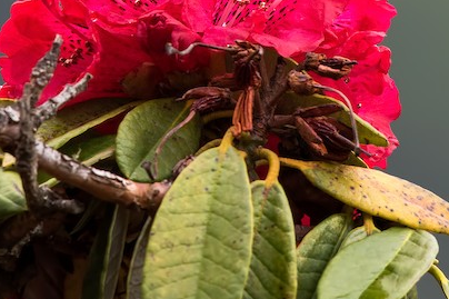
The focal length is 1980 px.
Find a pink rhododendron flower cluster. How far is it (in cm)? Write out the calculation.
Location: (197, 8)
Opposite edges: (17, 3), (389, 20)
Span in pixels = sqrt((389 - 17)**2 + (20 - 3)**2) = 372 px
Actual span ~ 14.1 cm
Distance from the camera = focal length * actual span / span in pixels = 1980 * 14.1 / 372 = 75.0 cm
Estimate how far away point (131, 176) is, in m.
0.705
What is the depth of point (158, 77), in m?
0.753
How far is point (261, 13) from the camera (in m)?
0.725
